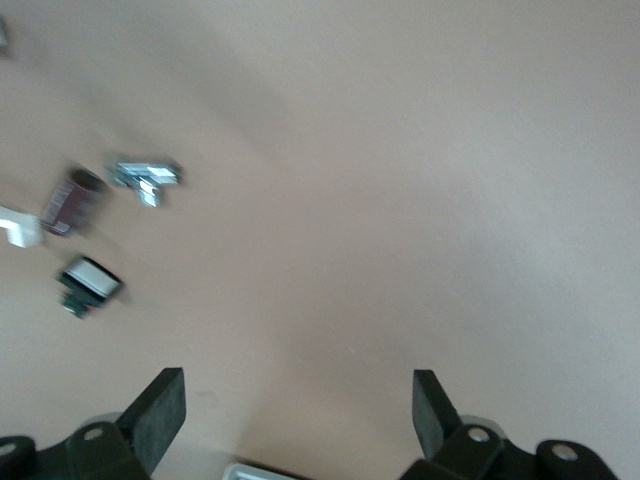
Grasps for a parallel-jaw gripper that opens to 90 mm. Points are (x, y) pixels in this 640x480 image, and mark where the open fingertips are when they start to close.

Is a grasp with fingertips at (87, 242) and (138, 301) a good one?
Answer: No

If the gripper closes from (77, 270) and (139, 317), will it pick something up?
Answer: No

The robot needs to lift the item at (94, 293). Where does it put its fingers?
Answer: [[59, 266], [119, 305]]

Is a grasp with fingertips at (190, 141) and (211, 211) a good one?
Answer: No

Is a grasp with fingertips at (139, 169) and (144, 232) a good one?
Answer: No

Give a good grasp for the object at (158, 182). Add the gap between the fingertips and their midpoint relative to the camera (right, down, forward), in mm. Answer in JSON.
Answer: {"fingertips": [[146, 149], [153, 213]], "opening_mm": 59, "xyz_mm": [-156, -56, 349]}

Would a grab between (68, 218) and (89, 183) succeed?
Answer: No

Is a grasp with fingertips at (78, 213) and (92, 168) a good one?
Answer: No

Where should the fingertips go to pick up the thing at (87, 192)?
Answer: [[57, 185], [100, 216]]

